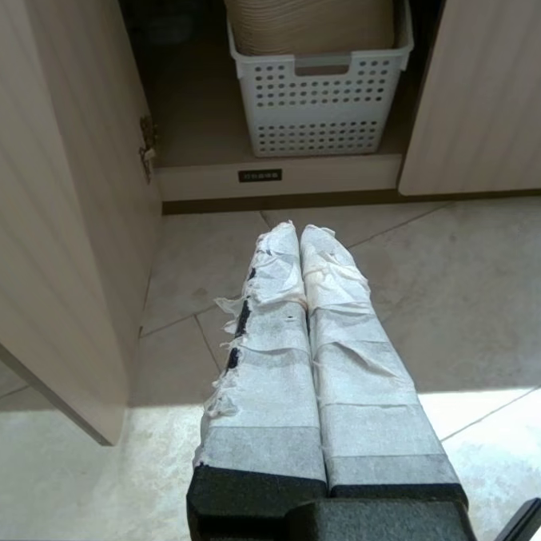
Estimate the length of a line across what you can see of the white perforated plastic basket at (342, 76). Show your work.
True span ≈ 24.4 cm
Opposite edges: (243, 99), (406, 63)
Apparent span = √((406 - 243)² + (99 - 63)²) = 167 px
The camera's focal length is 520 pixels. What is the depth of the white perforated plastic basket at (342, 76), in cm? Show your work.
Depth = focal length × true span / apparent span = 520 × 24.4 / 167 = 76.0 cm
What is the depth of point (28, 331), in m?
0.443
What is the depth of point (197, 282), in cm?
86.5
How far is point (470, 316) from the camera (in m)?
0.804
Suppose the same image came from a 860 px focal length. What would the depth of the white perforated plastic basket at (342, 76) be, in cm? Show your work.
Depth = focal length × true span / apparent span = 860 × 24.4 / 167 = 125.7 cm
